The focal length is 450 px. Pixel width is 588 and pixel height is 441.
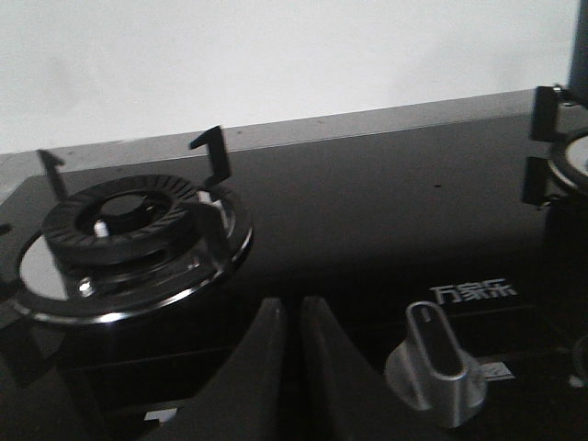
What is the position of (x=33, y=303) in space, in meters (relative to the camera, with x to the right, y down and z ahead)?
(-0.164, 0.064, 0.287)

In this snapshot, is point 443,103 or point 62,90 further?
point 443,103

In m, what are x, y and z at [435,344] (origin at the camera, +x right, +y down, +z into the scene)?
(0.057, 0.058, 0.186)

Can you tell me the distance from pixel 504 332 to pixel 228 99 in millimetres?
424

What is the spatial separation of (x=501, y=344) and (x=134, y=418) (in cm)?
18.3

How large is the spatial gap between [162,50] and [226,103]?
9.4cm

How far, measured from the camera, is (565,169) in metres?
0.37

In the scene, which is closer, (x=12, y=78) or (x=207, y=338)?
(x=207, y=338)

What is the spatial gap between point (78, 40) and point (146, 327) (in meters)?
0.38

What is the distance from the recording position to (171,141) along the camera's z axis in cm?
55.8

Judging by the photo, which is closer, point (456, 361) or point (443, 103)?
point (456, 361)

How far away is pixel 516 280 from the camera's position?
0.27 m

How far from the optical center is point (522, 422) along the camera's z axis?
194 millimetres

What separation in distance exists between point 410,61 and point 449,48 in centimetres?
5.0

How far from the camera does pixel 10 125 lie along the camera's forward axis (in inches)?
21.77

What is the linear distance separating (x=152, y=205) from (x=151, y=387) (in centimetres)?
16.0

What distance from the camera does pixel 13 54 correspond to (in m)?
0.51

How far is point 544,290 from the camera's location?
10.35 inches

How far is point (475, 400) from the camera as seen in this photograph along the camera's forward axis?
7.31 inches

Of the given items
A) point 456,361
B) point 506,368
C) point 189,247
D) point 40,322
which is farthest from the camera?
point 189,247

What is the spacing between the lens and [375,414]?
61 millimetres

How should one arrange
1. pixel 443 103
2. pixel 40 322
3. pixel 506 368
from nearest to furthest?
pixel 506 368, pixel 40 322, pixel 443 103

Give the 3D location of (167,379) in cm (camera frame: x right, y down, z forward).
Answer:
(-6.5, 9.1, 23.4)
